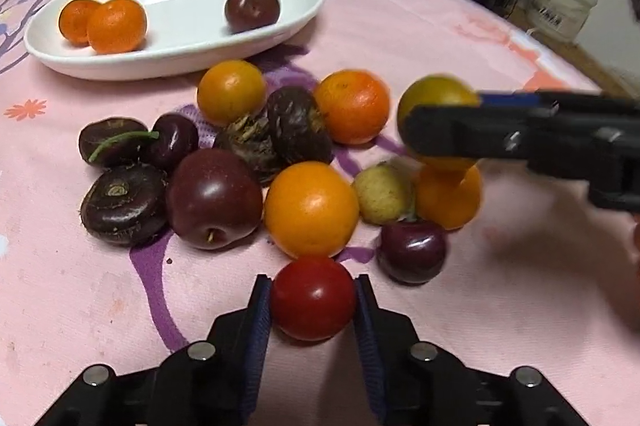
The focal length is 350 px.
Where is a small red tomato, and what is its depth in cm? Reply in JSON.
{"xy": [312, 297], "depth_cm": 10.2}
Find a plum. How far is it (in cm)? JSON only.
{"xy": [252, 7], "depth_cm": 21.1}
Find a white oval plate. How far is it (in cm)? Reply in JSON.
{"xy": [179, 65], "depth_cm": 17.9}
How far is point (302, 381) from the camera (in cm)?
11.1
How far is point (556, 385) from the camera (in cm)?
11.1
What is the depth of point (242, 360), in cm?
7.7
